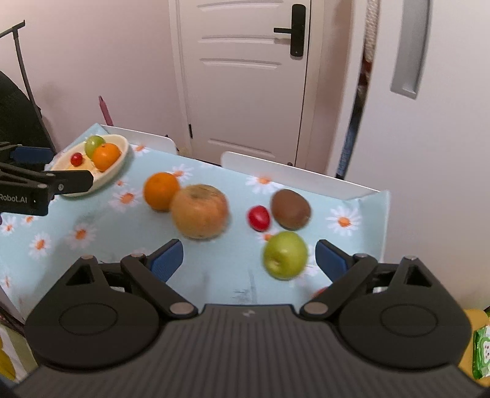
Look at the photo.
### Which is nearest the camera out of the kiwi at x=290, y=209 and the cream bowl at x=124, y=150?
the kiwi

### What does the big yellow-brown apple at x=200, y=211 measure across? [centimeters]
approximately 7.3 cm

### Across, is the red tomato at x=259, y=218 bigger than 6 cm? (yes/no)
no

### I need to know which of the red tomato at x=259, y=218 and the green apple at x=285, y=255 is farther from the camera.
the red tomato

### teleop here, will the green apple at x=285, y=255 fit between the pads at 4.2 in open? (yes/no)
yes

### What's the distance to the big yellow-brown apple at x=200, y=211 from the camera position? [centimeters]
approximately 25.3 cm

